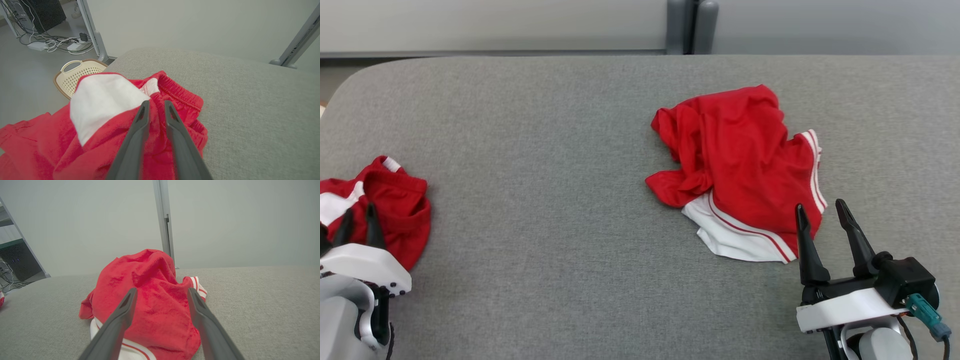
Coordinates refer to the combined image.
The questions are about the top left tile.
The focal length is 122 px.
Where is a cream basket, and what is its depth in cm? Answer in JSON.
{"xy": [74, 72], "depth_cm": 64.9}
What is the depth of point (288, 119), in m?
0.164
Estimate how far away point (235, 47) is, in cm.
54.5
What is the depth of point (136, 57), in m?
0.302
